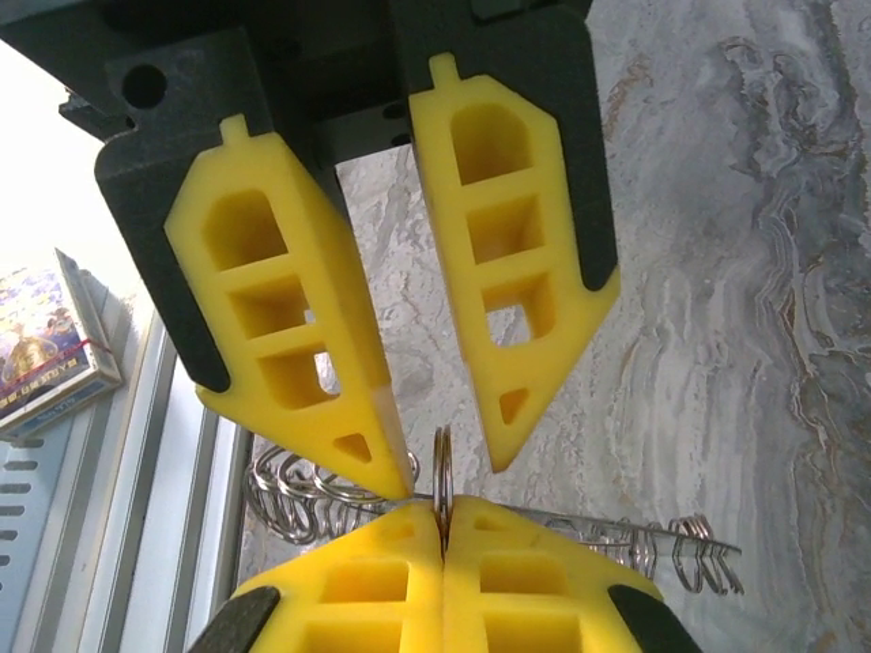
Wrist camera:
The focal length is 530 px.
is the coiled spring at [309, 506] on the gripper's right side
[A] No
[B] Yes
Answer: [A]
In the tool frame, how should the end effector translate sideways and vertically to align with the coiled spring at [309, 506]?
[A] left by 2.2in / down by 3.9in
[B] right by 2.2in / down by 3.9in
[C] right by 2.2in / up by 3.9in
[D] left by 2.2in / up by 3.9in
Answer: [A]
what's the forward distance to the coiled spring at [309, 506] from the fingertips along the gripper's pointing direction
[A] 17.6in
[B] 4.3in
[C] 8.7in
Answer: [B]
